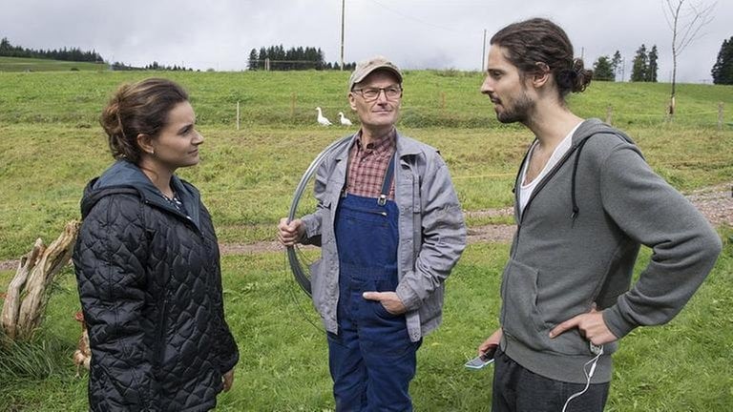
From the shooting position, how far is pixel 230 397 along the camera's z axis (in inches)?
158

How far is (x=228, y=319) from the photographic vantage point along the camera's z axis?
18.0 ft

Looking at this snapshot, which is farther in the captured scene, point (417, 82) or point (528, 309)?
point (417, 82)

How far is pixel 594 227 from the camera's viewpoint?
76.4 inches

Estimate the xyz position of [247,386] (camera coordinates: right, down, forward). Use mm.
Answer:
(-794, 1208, 4129)

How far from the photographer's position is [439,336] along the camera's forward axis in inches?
201

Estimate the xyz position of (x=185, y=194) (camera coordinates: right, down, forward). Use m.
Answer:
(-0.74, -0.05, 2.54)

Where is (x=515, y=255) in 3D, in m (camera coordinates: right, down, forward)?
(0.53, 0.17, 2.18)

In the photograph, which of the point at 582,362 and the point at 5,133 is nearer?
the point at 582,362

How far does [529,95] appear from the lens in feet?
6.86

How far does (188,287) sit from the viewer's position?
90.5 inches

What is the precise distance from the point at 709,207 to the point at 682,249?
10111 millimetres

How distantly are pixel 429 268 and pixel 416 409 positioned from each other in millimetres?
1585

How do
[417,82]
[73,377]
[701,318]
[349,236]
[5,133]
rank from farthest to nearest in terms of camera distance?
[417,82] > [5,133] > [701,318] > [73,377] > [349,236]

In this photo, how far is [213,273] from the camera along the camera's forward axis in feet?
8.07

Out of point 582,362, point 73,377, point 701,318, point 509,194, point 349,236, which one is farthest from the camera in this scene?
point 509,194

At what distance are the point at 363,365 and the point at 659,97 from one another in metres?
39.0

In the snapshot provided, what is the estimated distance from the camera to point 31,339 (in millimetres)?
4332

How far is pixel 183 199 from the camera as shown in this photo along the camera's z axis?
251cm

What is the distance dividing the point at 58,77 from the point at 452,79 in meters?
22.6

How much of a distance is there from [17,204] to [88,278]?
1301 centimetres

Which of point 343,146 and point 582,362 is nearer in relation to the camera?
point 582,362

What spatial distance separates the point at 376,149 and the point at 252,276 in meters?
4.17
